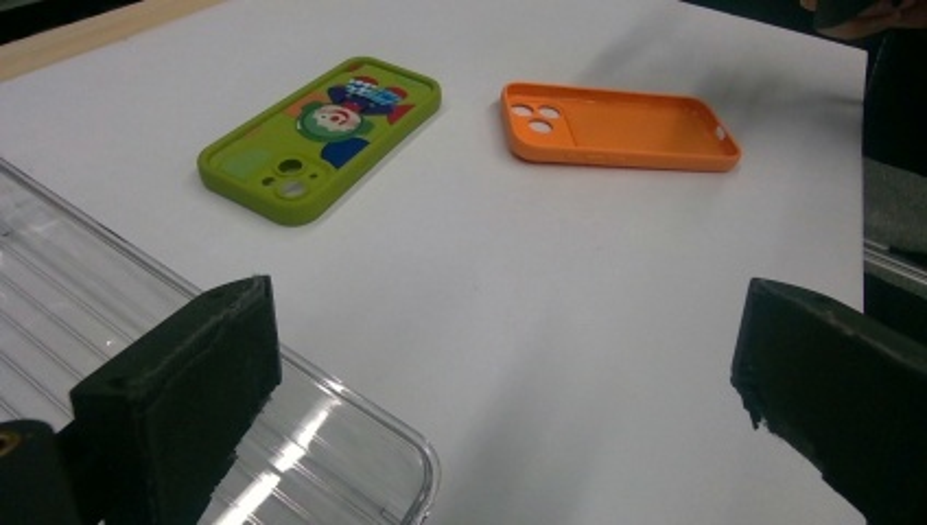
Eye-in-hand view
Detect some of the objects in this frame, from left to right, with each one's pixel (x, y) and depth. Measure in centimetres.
- clear plastic tray: [73, 294], 20.3 cm
- green phone case: [289, 162], 25.7 cm
- orange phone case: [543, 123], 32.0 cm

